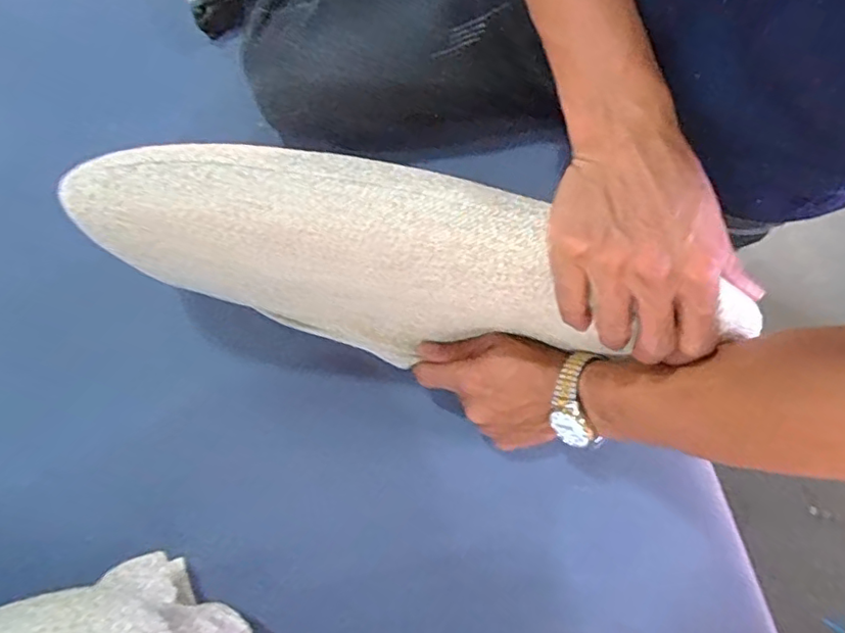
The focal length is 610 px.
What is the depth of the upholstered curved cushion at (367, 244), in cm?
41.0
